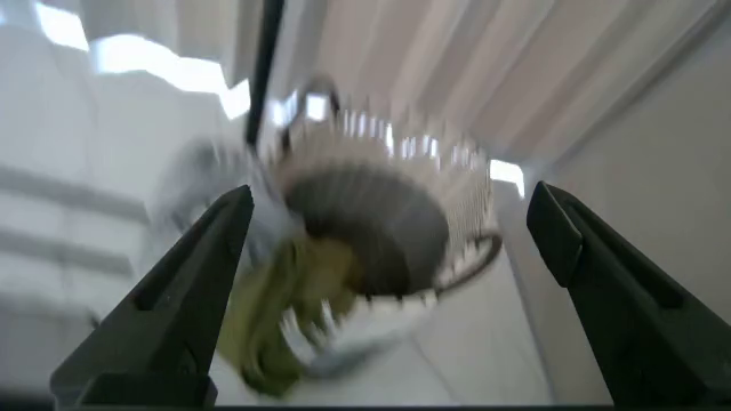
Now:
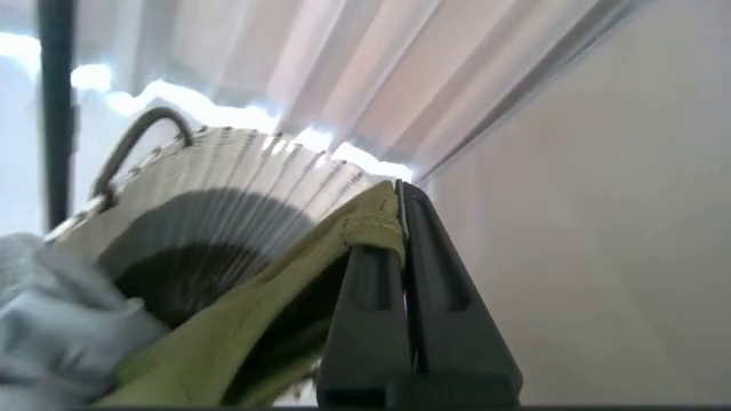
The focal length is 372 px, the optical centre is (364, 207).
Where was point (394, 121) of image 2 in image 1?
[509, 122]
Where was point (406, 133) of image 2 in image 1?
[522, 134]
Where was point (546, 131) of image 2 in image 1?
[684, 111]
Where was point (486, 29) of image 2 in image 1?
[605, 18]
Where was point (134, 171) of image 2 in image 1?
[302, 135]
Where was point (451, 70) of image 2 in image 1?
[569, 65]
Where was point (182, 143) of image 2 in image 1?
[332, 119]
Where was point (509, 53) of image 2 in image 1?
[636, 39]
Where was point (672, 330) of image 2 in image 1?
out of view
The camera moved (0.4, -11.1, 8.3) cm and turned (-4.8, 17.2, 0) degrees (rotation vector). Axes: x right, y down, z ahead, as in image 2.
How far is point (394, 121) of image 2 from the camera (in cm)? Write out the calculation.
Same point in image 1: (509, 122)
Lens distortion: small
Corrected for the turn = (509, 122) rotated by (4.8, -17.2, 0) degrees = (392, 95)
Shift in y = 95 - 121 = -26 px
Pixels from centre = 95 - 207 = -112 px
Depth = (focal length * move down - pixels from centre * move ahead) / shift = (372 * (-11.1) - (-112) * 8.3) / (-26) = (-4129.2 - (-929.6)) / (-26) = -3199.6 / (-26) = 123.1 cm
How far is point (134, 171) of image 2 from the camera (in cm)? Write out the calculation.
Same point in image 1: (302, 135)
Lens distortion: small
Corrected for the turn = (302, 135) rotated by (4.8, -17.2, 0) degrees = (174, 92)
Shift in y = 92 - 171 = -79 px
Pixels from centre = 92 - 207 = -115 px
Depth = (focal length * move down - pixels from centre * move ahead) / shift = (372 * (-11.1) - (-115) * 8.3) / (-79) = (-4129.2 - (-954.5)) / (-79) = -3174.7 / (-79) = 40.2 cm
